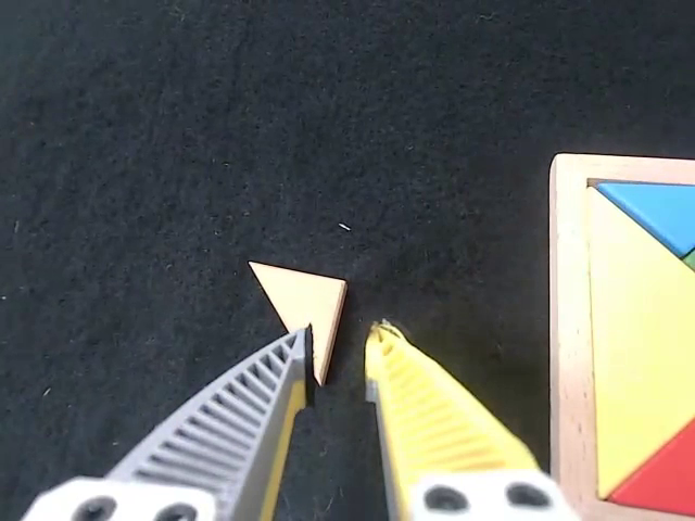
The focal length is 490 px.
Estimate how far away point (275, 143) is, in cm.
19.6
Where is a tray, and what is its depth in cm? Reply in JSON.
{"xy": [564, 325], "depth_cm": 15.2}
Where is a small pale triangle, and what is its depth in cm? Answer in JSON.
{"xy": [304, 304], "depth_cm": 16.3}
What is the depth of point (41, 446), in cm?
16.6
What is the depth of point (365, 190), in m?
0.182
